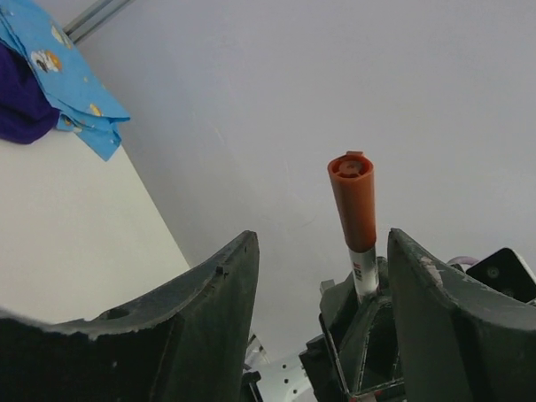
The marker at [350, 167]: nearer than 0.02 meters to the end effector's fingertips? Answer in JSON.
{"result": false}
